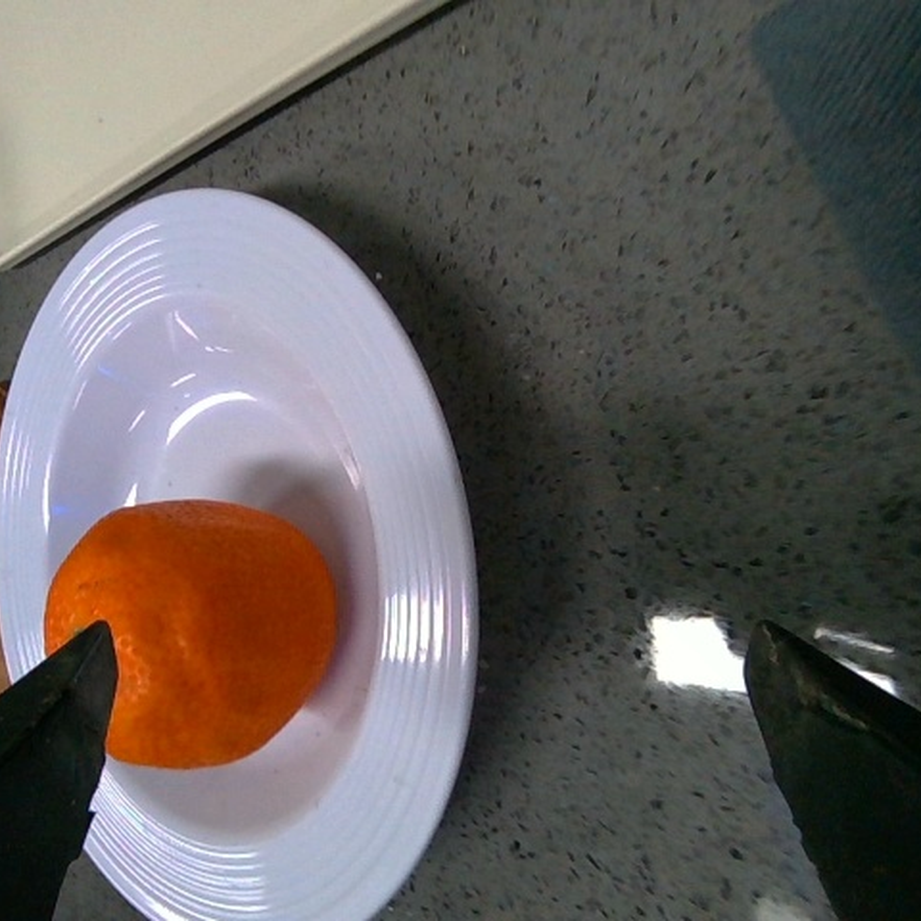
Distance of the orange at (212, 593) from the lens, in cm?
About 17.6 cm from the camera.
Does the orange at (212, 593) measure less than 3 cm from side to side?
No
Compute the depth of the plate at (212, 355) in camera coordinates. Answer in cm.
23.9 cm or so.
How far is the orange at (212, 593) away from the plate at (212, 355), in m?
My estimate is 0.090 m.
